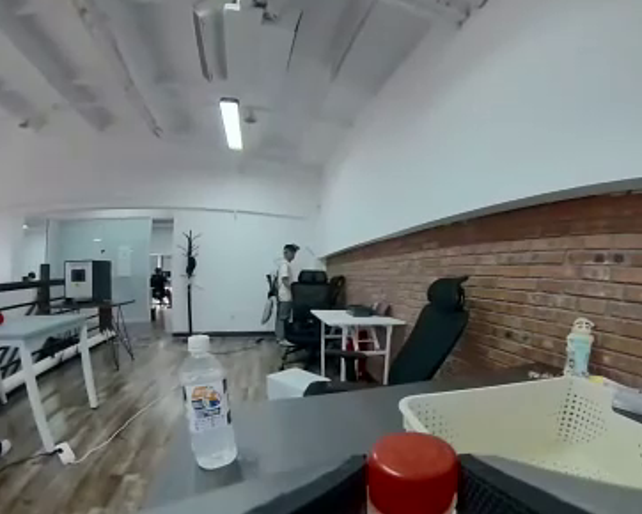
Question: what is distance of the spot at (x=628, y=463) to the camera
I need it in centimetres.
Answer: about 13.9 centimeters

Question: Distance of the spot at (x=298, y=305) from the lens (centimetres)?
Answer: about 321.0 centimeters

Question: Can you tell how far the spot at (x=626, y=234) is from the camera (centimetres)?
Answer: about 53.3 centimeters

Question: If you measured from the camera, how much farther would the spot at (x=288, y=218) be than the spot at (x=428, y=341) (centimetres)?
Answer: about 385.1 centimeters

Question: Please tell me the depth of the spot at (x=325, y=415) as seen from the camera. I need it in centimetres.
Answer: about 51.5 centimeters

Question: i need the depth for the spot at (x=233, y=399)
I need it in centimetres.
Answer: about 218.2 centimeters

